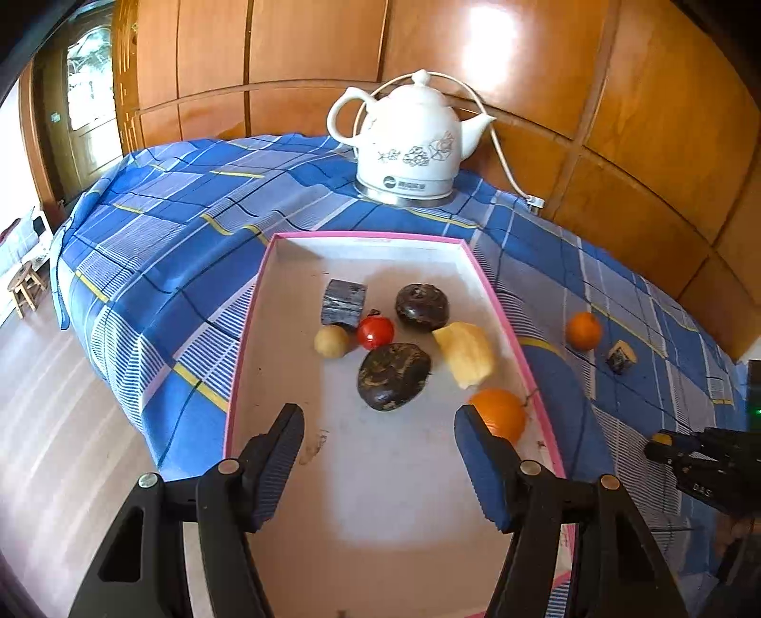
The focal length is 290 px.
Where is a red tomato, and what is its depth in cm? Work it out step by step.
Position in the image: (376, 329)
Edge pixels: (361, 346), (388, 319)
Apparent size = √((388 - 361)² + (346 - 319)²) = 38 px
True size ≈ 2.6 cm
Distance = focal length × true size / apparent size = 290 × 2.6 / 38 = 19.8 cm
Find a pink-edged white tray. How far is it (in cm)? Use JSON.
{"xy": [379, 526], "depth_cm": 13.7}
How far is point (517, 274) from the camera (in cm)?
30.2
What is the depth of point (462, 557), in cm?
12.6
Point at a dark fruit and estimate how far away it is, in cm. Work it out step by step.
Position in the image: (395, 372)
Edge pixels: (365, 401), (418, 347)
Apparent size = √((418 - 365)² + (401 - 347)²) = 76 px
True size ≈ 4.4 cm
Distance = focal length × true size / apparent size = 290 × 4.4 / 76 = 16.8 cm
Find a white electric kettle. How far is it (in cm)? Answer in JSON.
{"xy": [413, 142], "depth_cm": 31.0}
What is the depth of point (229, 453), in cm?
12.8
